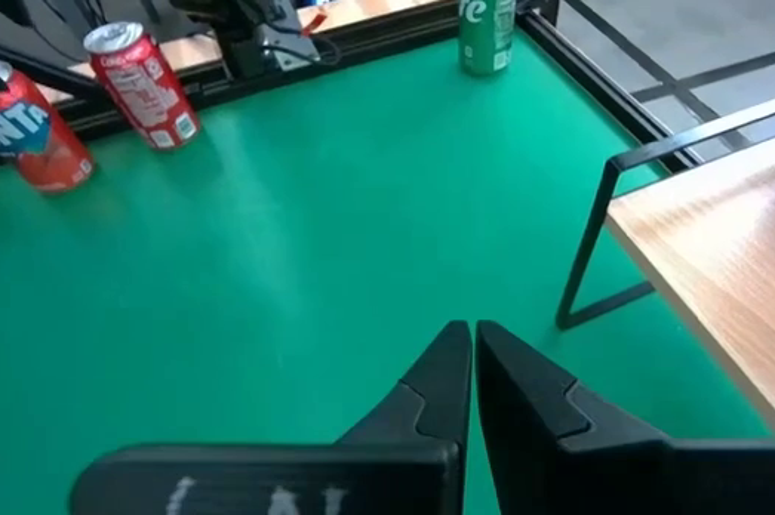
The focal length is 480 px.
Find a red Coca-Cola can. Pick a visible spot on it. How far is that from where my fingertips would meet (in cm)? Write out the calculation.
Where the fingertips would meet: pixel (481, 344), depth ≈ 10.9 cm
Red Coca-Cola can: pixel (132, 68), depth ≈ 46.0 cm
Forward = object depth - fingertip depth = 46.0 - 10.9 = 35.1 cm
Right of the fingertips ≈ -30.1 cm
Down from the fingertips ≈ -20.5 cm
Distance = sqrt(forward^2 + right^2 + down^2) = sqrt(35.1^2 + (-30.1)^2 + (-20.5)^2) = 50.6 cm
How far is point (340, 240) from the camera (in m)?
0.459
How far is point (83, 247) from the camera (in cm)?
46.7
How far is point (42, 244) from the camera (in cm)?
47.2
